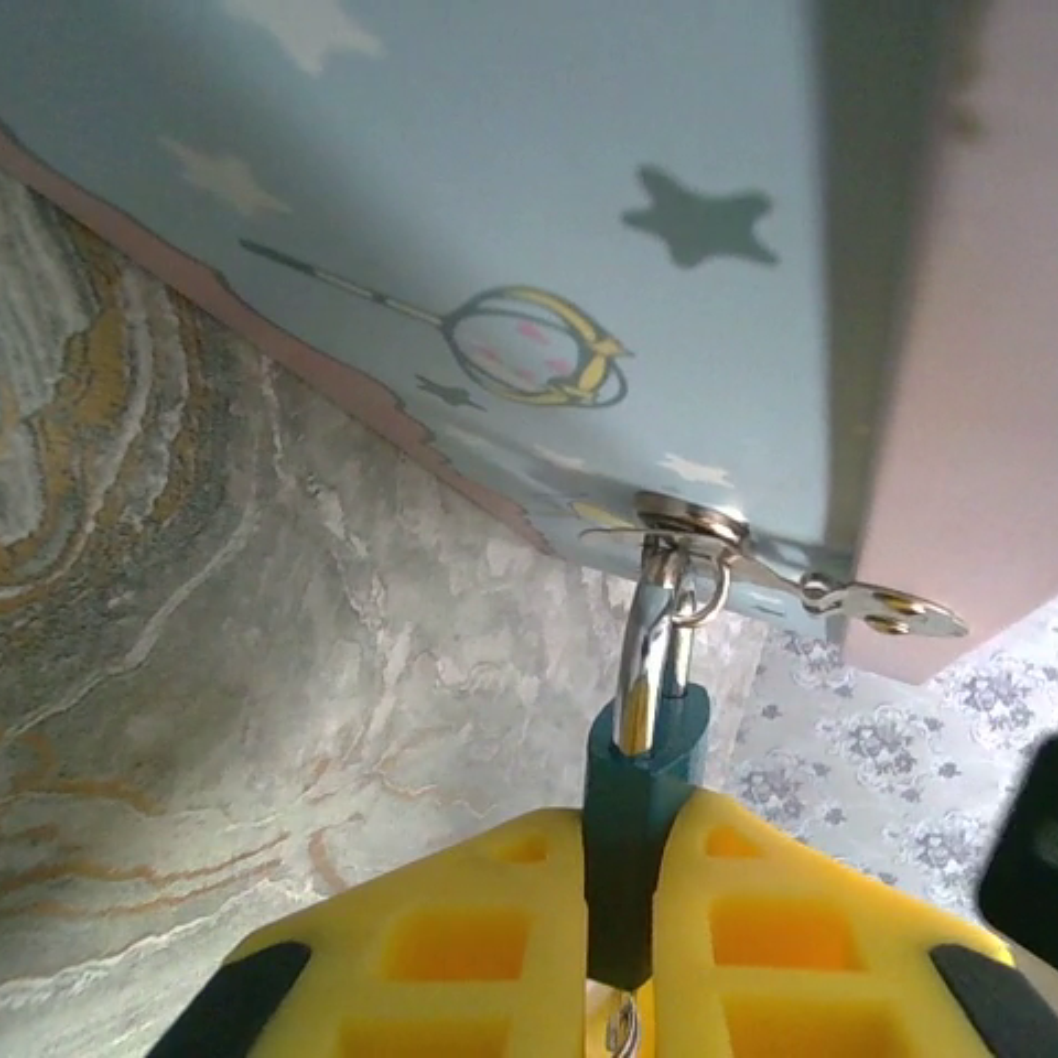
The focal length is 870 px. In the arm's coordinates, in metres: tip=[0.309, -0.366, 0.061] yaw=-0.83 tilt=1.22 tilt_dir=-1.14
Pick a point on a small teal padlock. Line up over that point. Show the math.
Small teal padlock: pixel (644, 763)
Spot straight below the gripper: (278, 730)
Offset right in the picture ≈ 0.001 m
Offset up in the picture ≈ 0.016 m, ignoring height (the point only appears below the landing spot because of the viewpoint)
Picture right, in the arm's axes = (cos(yaw), sin(yaw)) = (cos(-0.83), sin(-0.83)) = (0.675, -0.738)
Picture up, in the arm's axes = (-sin(yaw), cos(yaw)) = (0.738, 0.675)
Move = offset right · picture right + offset up · picture up = 0.001 · (0.675, -0.738) + 0.016 · (0.738, 0.675) = (0.012, 0.010) m
Target = tip + move = (0.309, -0.366) + (0.012, 0.010) = (0.321, -0.356) m
Length of the move = √(0.012² + 0.010²) = 0.016 m
Lined up to begin with (within 0.02 m)? 0.016 < 0.02, so yes
